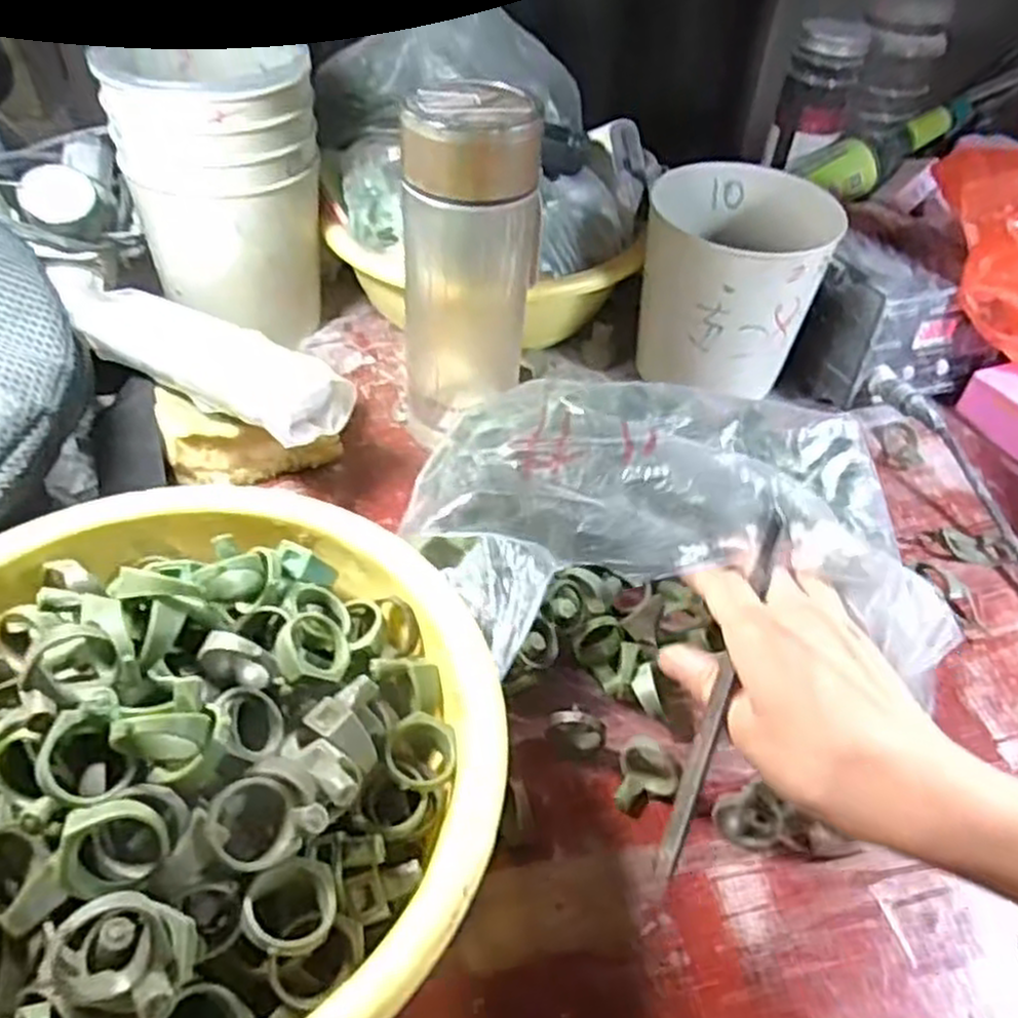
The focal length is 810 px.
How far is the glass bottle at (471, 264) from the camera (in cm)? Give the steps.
Opposite edges: (436, 86), (434, 445)
True span ≈ 19.6 cm
Span in the image = √((436 - 434)² + (445 - 86)²) = 359 px
Distance = focal length × true span / span in the image = 810 × 19.6 / 359 = 44.2 cm
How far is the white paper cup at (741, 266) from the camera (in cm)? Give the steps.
Opposite edges: (743, 162), (743, 398)
True span ≈ 15.4 cm
Span in the image = 398 - 162 = 236 px
Distance = focal length × true span / span in the image = 810 × 15.4 / 236 = 52.9 cm
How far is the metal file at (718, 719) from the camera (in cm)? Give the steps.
Opposite edges: (782, 517), (658, 880)
True span ≈ 15.0 cm
Span in the image = √((782 - 658)² + (880 - 517)²) = 384 px
Distance = focal length × true span / span in the image = 810 × 15.0 / 384 = 31.6 cm
